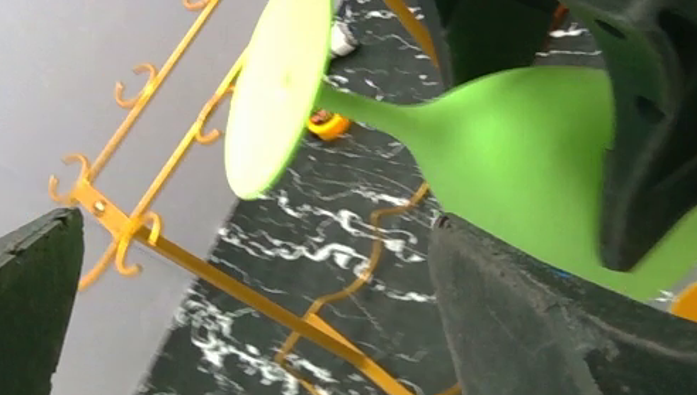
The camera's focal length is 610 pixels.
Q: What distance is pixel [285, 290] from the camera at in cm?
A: 68.2 centimeters.
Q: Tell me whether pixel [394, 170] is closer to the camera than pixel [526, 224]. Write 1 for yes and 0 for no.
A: 0
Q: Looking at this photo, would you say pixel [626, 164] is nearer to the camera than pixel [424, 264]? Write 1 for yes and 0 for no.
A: 1
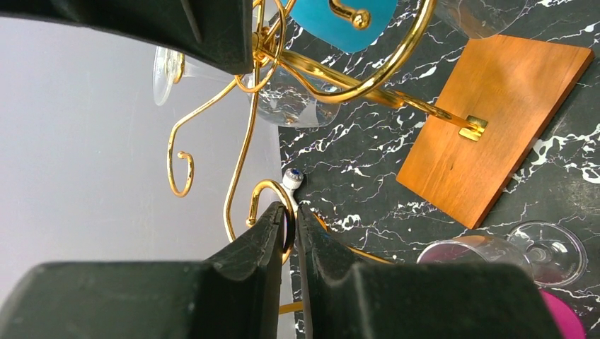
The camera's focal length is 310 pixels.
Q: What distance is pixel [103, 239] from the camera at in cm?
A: 46.3 centimeters.
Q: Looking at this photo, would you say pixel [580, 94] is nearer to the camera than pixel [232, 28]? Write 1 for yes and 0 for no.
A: 0
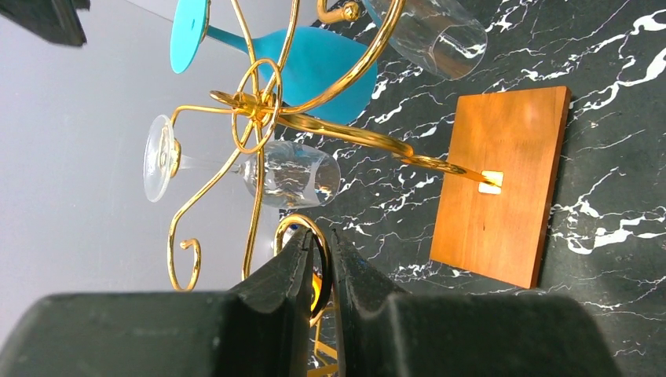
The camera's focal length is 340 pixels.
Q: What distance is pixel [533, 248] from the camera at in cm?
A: 35.1 centimeters.
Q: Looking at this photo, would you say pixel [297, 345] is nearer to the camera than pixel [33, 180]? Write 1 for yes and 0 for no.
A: 1
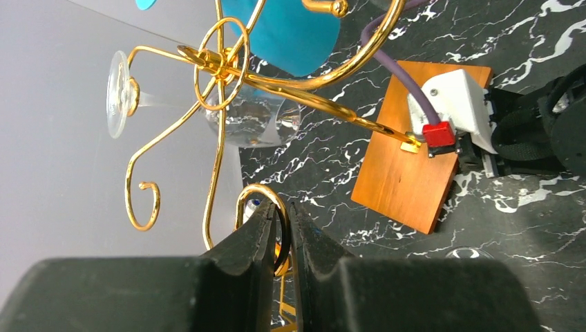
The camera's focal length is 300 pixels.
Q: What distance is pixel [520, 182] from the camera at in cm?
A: 32.9 centimeters.
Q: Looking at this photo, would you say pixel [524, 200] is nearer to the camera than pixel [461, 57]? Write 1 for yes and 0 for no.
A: 1
